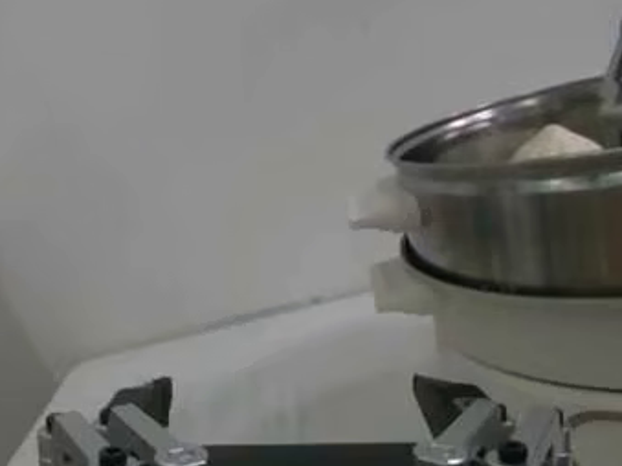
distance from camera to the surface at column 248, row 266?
roughly 77.5 centimeters
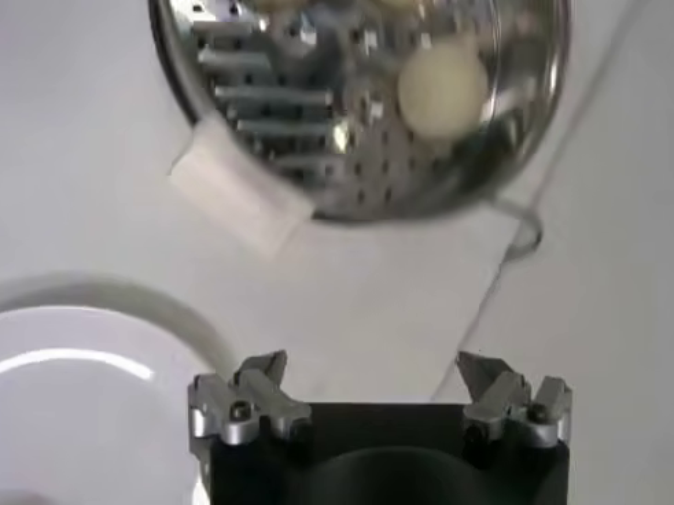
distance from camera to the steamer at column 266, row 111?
roughly 32.9 centimeters
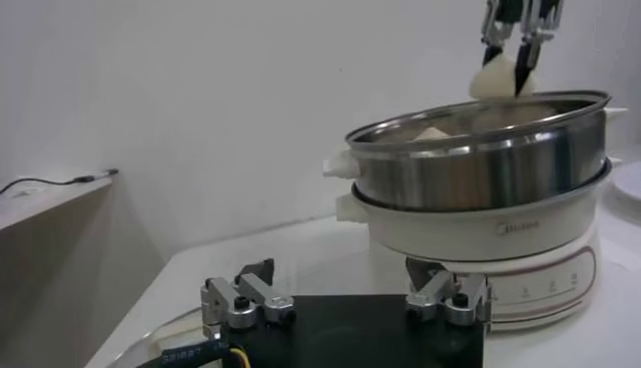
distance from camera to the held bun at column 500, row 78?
roughly 43.8 centimeters
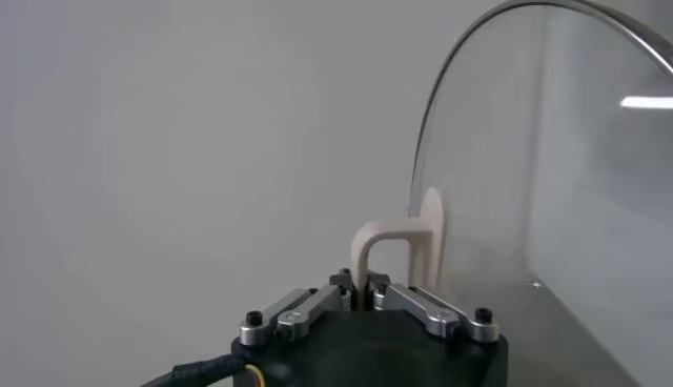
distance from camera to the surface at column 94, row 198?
roughly 66.7 centimeters
